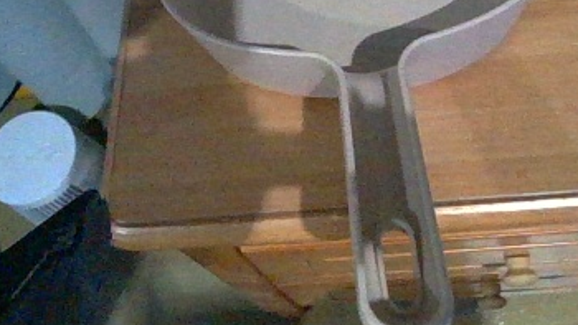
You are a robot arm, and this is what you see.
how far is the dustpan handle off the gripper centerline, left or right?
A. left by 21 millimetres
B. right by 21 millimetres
B.

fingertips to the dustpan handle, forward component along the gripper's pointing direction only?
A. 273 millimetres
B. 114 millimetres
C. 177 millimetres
B.

